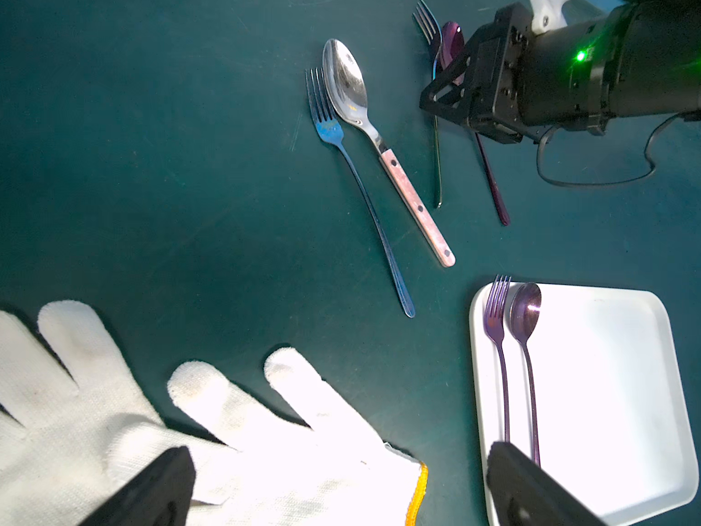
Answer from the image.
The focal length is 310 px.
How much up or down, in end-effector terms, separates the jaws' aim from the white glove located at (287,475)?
11.8cm down
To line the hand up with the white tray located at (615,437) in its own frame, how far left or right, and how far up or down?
29.3cm to the right, 20.7cm down
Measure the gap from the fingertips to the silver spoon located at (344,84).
around 25.6cm
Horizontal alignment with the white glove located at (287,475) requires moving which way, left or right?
left
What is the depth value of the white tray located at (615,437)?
around 32.5cm
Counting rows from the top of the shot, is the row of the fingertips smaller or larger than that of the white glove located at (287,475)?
smaller
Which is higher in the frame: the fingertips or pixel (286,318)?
pixel (286,318)
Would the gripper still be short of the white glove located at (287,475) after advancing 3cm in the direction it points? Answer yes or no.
yes
